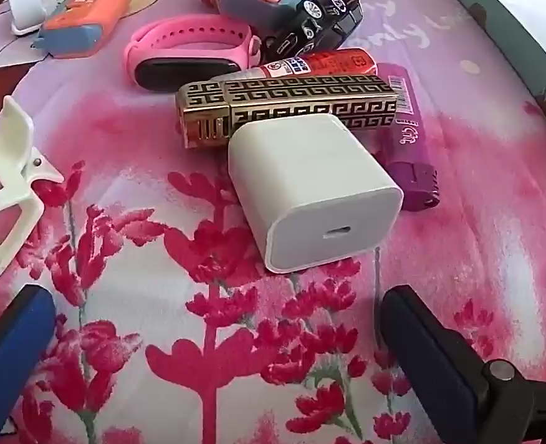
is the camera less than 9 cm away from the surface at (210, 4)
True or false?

False

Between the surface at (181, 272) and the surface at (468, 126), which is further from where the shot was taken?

The surface at (468, 126)

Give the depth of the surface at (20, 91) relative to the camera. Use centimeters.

14.5 cm

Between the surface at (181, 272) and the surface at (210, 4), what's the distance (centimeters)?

16.4 cm

